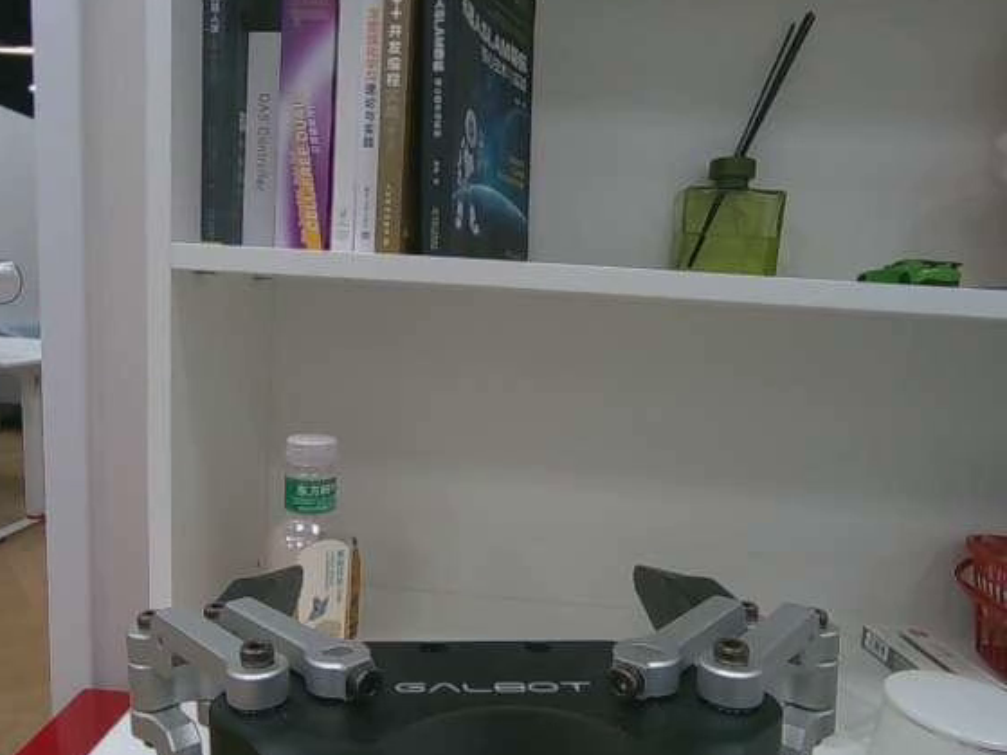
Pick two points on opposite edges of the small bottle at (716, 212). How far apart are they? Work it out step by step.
True span: about 9.0 cm
Edge pixels: (679, 208), (782, 221)
Apparent span = sqrt((782 - 679)^2 + (221 - 208)^2) = 104 px
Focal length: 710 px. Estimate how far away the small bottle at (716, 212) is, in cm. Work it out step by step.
Distance from the camera = focal length * true span / apparent span = 710 * 9.0 / 104 = 61.4 cm
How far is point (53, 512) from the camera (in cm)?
77.5
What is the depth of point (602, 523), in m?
0.72
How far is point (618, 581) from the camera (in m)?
0.73
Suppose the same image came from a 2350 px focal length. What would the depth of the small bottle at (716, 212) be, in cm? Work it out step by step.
Distance from the camera = focal length * true span / apparent span = 2350 * 9.0 / 104 = 203.4 cm
